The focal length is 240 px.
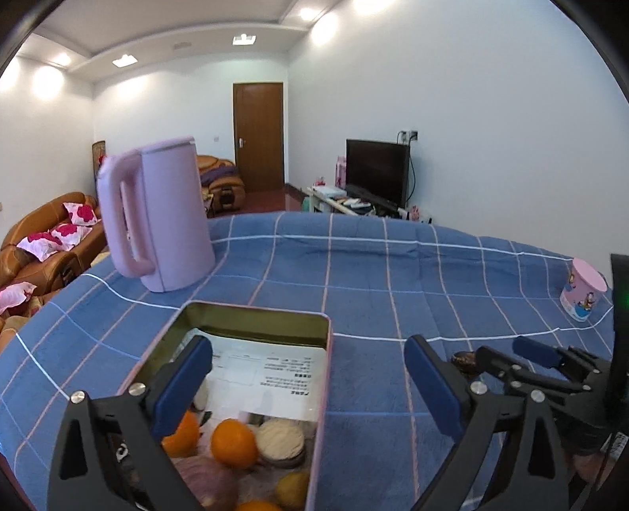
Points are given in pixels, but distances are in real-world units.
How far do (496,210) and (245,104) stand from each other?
3.96m

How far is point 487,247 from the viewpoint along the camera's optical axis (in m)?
0.34

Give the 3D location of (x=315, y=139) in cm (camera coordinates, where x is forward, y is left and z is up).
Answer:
(293.4, -2.2, 153.6)

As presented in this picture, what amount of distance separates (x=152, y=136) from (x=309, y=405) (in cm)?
437.2

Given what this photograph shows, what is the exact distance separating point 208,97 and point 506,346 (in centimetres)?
444.1

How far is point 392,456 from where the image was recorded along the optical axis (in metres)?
0.13

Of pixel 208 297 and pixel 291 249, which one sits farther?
pixel 291 249

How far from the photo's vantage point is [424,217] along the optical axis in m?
1.45

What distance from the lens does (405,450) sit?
0.13 m

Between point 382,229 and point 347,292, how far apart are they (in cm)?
12.8

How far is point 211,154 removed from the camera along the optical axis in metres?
3.53

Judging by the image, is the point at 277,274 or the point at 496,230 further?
the point at 496,230

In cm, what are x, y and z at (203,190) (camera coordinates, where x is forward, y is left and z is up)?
(277.6, 140.1, 84.8)

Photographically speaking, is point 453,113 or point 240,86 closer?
point 453,113

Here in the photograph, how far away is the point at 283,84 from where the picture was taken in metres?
3.50

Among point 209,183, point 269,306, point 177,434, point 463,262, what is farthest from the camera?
point 209,183

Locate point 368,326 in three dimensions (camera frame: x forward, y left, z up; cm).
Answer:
(26.0, -6.1, -7.9)

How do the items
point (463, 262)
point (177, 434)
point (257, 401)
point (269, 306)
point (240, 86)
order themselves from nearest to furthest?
point (177, 434) < point (257, 401) < point (269, 306) < point (463, 262) < point (240, 86)

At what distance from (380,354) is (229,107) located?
4303mm

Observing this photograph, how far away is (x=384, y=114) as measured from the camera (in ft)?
5.43

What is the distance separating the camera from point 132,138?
2.81 m

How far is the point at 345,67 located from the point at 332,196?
1.44 metres

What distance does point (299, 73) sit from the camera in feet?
9.75
